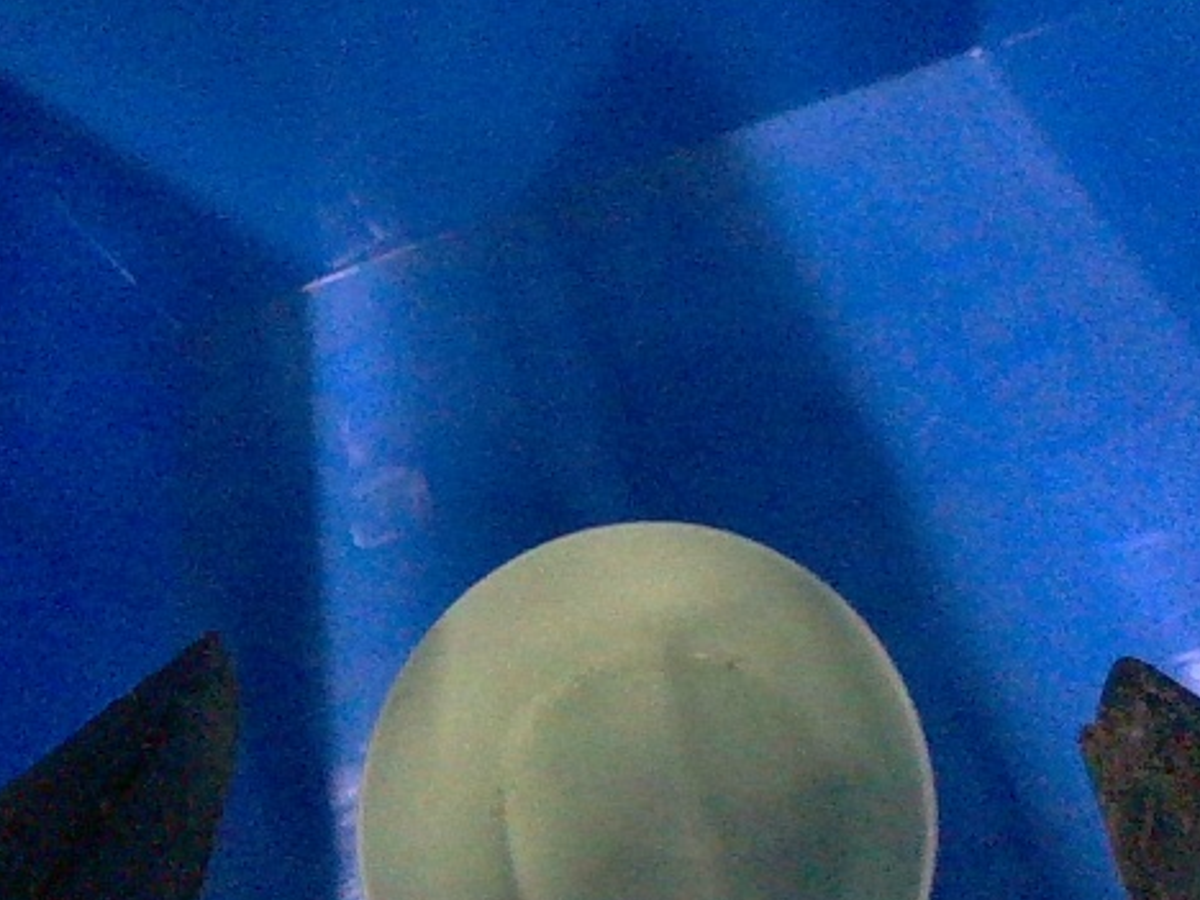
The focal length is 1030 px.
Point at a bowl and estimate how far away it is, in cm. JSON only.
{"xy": [644, 798], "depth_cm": 25.6}
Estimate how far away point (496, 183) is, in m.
0.369
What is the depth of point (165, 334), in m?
0.365
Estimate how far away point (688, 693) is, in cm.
26.5
